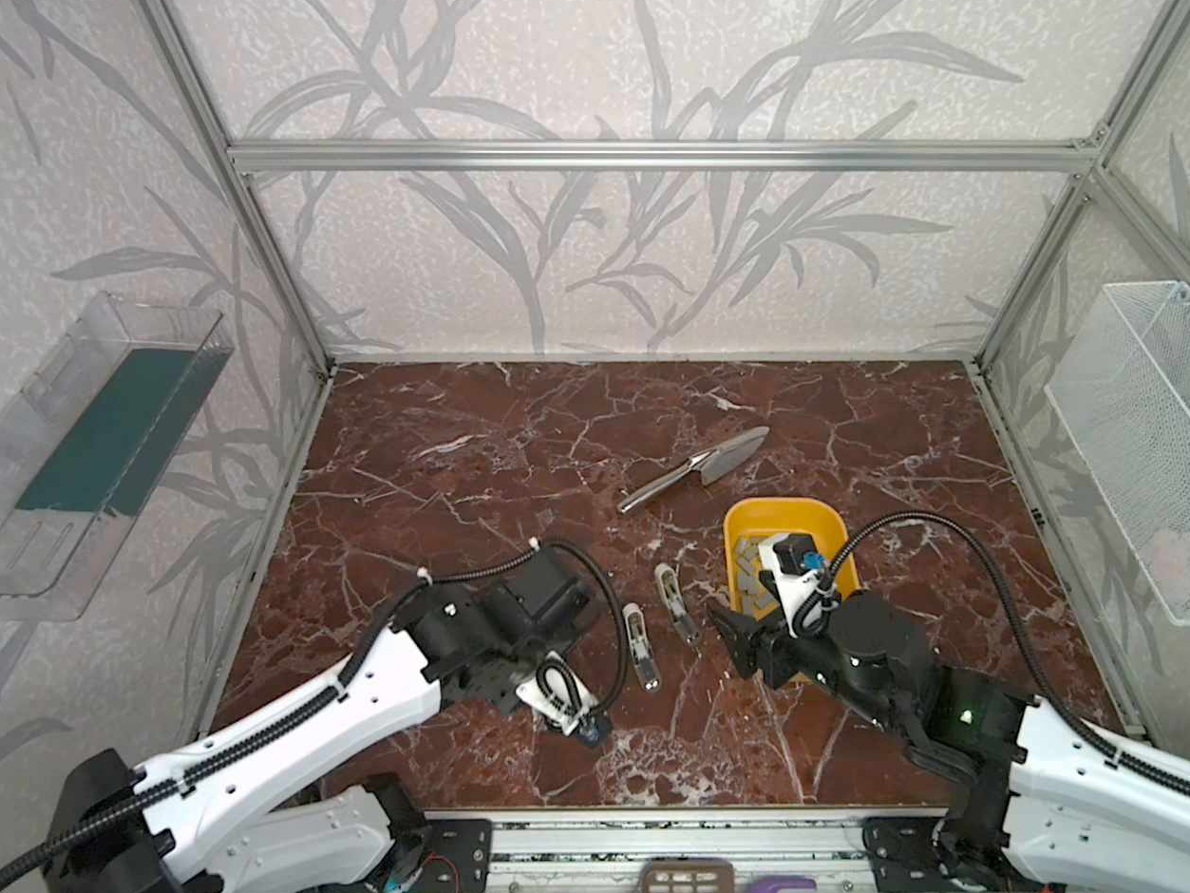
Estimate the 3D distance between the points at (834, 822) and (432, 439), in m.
0.772
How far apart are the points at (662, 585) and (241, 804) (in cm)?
56.2
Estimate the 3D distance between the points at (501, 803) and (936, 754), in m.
0.487
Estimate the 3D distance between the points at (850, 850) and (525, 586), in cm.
50.7
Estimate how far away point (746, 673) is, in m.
0.687
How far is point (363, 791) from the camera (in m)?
0.647
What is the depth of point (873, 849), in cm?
75.7
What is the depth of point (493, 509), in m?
1.046
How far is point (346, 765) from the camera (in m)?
0.488
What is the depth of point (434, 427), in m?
1.148
